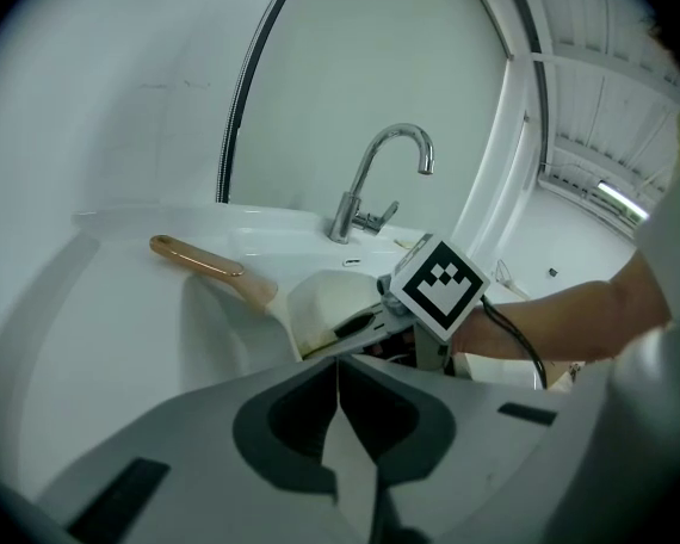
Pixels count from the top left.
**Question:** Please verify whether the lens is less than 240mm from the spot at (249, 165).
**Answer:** no

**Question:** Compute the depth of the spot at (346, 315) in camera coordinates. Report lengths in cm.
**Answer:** Looks like 37.0cm.

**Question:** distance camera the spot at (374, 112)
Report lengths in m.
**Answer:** It's roughly 0.457m from the lens.

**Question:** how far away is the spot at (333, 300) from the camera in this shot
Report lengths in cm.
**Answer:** The spot at (333, 300) sits about 35.2cm away.

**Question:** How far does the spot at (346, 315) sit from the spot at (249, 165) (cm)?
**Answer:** About 41.9cm.

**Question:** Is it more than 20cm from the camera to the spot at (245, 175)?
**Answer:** yes

